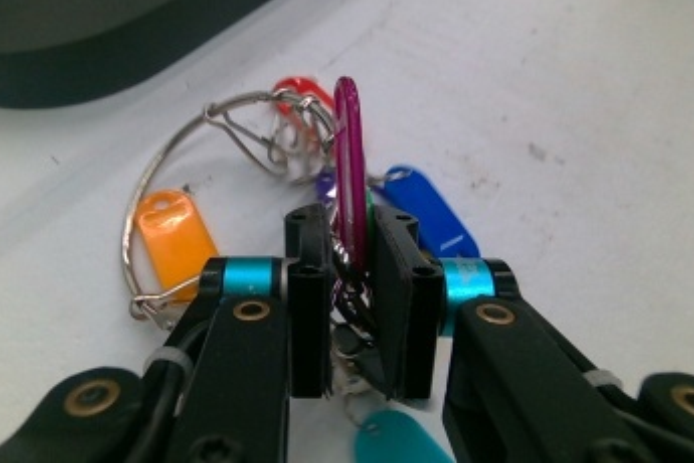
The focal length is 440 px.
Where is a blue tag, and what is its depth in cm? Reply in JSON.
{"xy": [411, 194], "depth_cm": 16.3}
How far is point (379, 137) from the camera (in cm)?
18.7
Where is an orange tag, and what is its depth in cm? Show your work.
Position in the image: (180, 244)
Edge pixels: (145, 247), (203, 223)
Span in the image = sqrt((203 - 145)^2 + (247 - 223)^2) = 63 px
Actual span: about 2.2 cm
Depth = focal length * actual span / span in the image = 440 * 2.2 / 63 = 15.4 cm
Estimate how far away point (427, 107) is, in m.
0.20
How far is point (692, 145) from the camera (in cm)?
19.0
